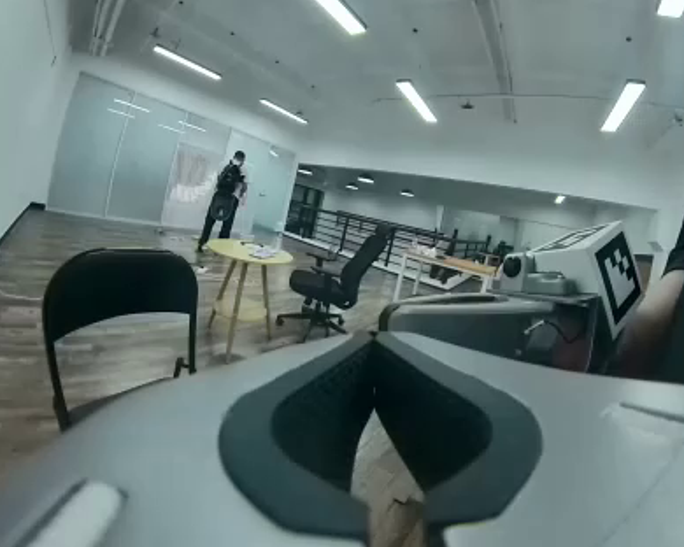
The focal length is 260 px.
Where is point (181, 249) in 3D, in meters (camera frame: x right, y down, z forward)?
(-2.323, -0.251, 3.620)

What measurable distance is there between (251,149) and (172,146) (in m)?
1.705

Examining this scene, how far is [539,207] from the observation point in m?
4.418

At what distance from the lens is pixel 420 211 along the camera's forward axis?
5139 mm

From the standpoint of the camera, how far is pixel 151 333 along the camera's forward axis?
5.531 feet

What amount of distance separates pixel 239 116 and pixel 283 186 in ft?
6.336

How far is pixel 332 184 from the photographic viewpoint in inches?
235.45

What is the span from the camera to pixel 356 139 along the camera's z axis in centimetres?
504.3

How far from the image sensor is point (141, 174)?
3.923m

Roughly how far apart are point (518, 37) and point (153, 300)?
3.675m

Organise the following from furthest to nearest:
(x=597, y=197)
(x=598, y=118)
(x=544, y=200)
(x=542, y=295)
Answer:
(x=544, y=200) > (x=597, y=197) > (x=598, y=118) > (x=542, y=295)

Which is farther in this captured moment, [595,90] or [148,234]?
[148,234]

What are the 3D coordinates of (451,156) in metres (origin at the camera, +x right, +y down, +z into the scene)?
(1.980, -2.049, 4.180)

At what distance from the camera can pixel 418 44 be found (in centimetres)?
255.3

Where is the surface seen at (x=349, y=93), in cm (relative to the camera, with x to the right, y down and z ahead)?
(9.5, -358.9, 452.3)

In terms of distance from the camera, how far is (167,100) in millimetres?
3669

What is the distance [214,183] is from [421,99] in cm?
433.7

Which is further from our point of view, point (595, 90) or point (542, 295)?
point (595, 90)

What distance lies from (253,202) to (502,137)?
5.357m

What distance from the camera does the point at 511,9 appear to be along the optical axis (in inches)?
55.14

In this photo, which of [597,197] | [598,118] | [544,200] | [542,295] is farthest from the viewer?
[544,200]

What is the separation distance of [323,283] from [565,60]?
370.1 centimetres

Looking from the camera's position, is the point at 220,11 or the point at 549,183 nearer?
the point at 220,11
